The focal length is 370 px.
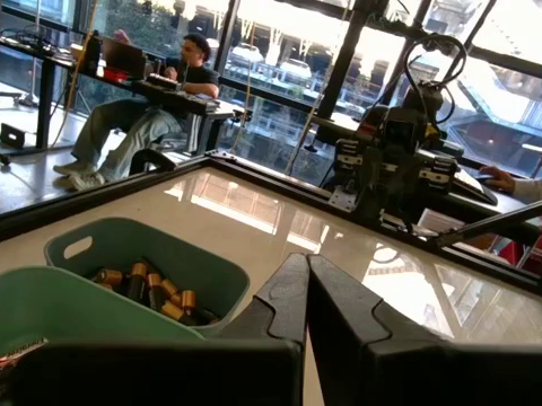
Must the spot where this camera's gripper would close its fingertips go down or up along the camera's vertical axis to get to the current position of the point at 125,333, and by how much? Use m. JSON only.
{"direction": "down", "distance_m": 0.069}

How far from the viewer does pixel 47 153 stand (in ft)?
9.108

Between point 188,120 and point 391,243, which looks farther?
point 188,120

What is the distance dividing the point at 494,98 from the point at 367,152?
310.6 centimetres

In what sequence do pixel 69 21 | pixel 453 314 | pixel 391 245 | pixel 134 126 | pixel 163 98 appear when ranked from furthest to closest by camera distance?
pixel 69 21, pixel 134 126, pixel 163 98, pixel 391 245, pixel 453 314

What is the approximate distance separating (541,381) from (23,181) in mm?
2776

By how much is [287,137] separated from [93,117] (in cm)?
166.6

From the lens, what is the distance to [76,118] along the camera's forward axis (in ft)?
11.598

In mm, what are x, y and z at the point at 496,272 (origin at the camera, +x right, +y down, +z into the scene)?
(431, 133, 704)

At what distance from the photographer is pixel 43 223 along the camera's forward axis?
1.330 feet

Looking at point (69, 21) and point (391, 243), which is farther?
point (69, 21)

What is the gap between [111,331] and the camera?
248 mm

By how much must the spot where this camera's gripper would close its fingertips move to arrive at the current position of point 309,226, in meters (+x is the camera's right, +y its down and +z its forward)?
(0.062, 0.021, 0.547)

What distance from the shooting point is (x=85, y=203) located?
0.466 meters

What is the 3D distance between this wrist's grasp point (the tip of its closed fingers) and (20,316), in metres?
0.235

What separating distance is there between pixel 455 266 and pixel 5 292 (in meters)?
0.697

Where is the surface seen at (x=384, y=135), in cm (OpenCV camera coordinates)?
(17.7, -10.5, 57.7)

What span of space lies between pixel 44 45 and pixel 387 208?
99.79 inches

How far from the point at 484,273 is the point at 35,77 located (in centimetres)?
413.3

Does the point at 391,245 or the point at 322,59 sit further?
the point at 322,59

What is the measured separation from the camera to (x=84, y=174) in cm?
250.1

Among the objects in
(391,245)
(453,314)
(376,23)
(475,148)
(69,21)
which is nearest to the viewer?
(453,314)

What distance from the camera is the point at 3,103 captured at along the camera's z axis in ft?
11.361

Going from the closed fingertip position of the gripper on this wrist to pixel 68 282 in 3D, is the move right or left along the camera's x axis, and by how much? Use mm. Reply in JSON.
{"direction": "left", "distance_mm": 150}

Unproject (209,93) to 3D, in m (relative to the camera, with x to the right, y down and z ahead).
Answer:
(-0.409, -0.729, 2.421)

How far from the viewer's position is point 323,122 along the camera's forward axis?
1.088m

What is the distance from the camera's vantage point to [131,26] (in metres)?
3.464
